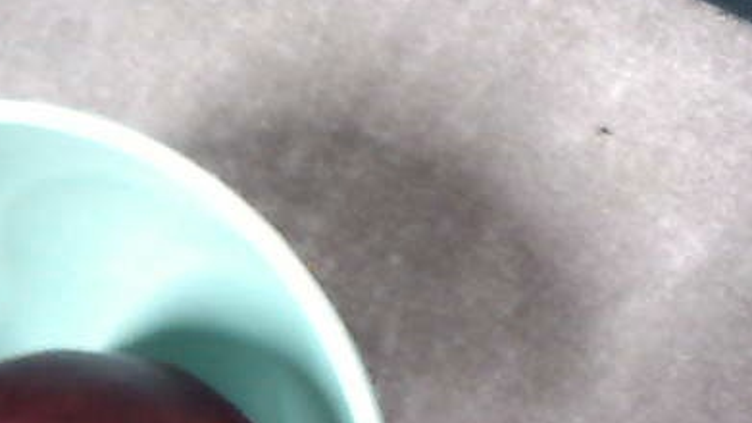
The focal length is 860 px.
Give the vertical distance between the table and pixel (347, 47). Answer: Measured up from the table, pixel (347, 47) is at 0 millimetres.
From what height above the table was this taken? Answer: The camera is 158 millimetres above the table.
